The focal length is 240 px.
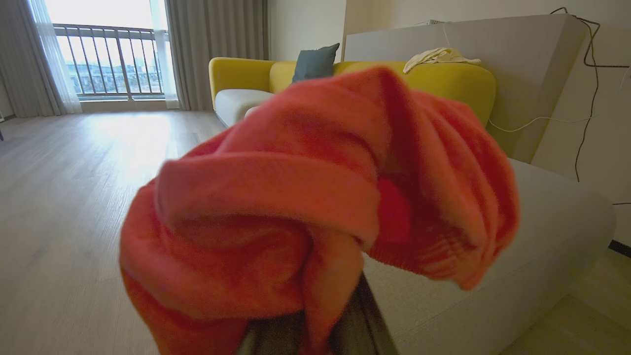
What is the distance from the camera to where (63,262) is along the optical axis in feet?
2.479

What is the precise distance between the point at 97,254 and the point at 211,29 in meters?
3.158

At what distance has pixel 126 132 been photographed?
6.904 feet

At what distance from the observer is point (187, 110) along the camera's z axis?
3197 mm

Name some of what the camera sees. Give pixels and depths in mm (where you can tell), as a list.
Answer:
- balcony window (109, 59)
- yellow sofa (236, 74): 2635 mm

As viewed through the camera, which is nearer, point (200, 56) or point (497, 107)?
point (497, 107)

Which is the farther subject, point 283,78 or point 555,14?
point 283,78

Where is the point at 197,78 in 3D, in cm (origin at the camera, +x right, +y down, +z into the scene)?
(-153.1, -129.6, 318.7)

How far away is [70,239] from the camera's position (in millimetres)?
853

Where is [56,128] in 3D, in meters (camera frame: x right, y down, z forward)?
(-2.363, -0.440, 2.143)

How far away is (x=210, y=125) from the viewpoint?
2.440 meters

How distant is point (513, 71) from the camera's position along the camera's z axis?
3.161 ft

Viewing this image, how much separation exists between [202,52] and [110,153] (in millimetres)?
2041

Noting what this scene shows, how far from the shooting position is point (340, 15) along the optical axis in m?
1.990

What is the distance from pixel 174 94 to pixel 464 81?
133.68 inches

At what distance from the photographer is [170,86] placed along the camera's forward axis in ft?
10.444

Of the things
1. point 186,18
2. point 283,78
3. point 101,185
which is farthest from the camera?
point 186,18

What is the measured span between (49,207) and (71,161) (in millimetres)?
628
